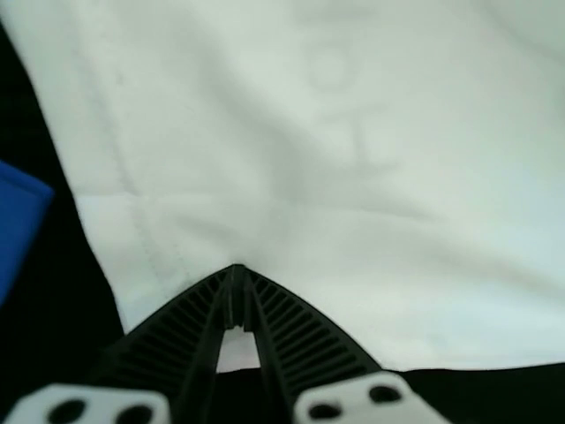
The nearer to the camera, of pixel column 285, row 317 and the white shirt at pixel column 353, row 133, is pixel column 285, row 317.
Looking through the camera, pixel column 536, row 148 is about 0.157 meters away.
The distance from pixel column 536, row 148 to the white shirt at pixel column 353, row 133 is 0.074 meters.
The camera is separated from pixel column 301, row 233 by 0.155 meters.
Pixel column 165, row 81 lies at roughly 0.137 meters from the camera.
Measured from the camera, pixel column 135, row 240 is 0.143 meters away.
